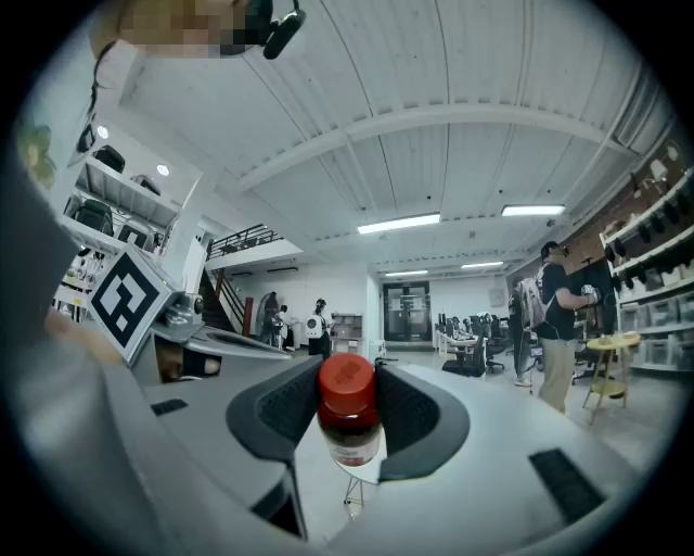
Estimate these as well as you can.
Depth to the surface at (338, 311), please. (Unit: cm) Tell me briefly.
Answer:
The surface at (338, 311) is at a depth of 445.3 centimetres.
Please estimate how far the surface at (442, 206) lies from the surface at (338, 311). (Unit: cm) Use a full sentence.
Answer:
The segment joining the surface at (442, 206) and the surface at (338, 311) has a length of 349.2 centimetres.
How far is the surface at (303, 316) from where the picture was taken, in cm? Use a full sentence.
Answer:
The estimated depth of the surface at (303, 316) from the camera is 479.7 centimetres.
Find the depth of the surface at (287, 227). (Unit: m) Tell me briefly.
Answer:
The surface at (287, 227) is at a depth of 3.089 metres.
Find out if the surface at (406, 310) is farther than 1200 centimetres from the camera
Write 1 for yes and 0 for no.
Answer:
0
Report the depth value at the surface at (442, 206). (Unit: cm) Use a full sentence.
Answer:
The z-distance from the camera to the surface at (442, 206) is 243.3 centimetres.
